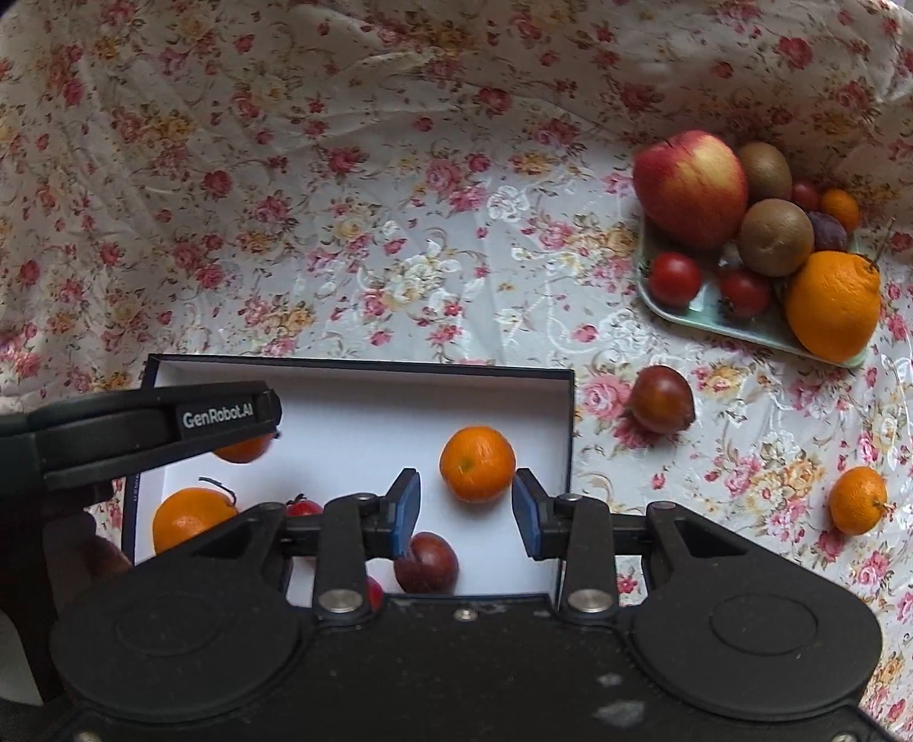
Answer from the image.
**Which edge should a side-to-side scan start from, left or right, if the red tomato seen at (673,282) is meant to come ahead of the large orange seen at (477,459)?**
right

**What sign is the red tomato seen at (673,282)'s horizontal offset from centre if leftward counts as positive, positive or negative?**
negative

